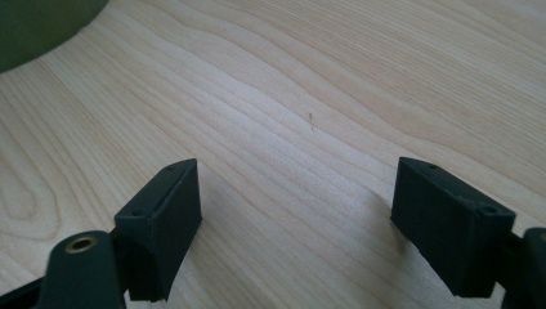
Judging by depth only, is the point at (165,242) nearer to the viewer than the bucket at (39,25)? Yes
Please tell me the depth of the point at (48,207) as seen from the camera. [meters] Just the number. 0.106
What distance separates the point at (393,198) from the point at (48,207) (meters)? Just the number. 0.131
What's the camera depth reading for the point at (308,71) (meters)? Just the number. 0.141
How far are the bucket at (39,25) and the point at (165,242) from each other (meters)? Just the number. 0.146
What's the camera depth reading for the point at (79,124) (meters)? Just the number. 0.126
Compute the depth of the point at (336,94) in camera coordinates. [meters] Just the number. 0.133
